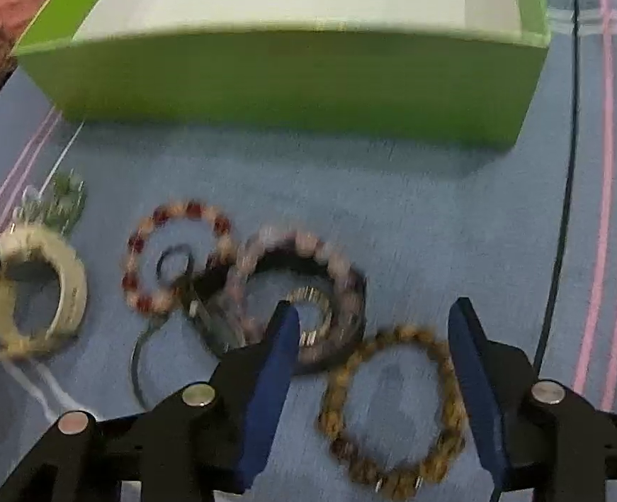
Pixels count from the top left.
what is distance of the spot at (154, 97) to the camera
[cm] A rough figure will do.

Its depth is about 21 centimeters.

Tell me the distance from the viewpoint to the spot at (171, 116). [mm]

The camera is 223 millimeters from the spot at (171, 116).

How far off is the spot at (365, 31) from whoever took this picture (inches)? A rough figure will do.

I'd estimate 6 inches.

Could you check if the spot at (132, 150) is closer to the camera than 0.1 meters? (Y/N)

N

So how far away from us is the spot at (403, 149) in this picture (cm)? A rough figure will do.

20 centimeters.

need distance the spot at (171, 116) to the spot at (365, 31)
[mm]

126 millimeters or so.

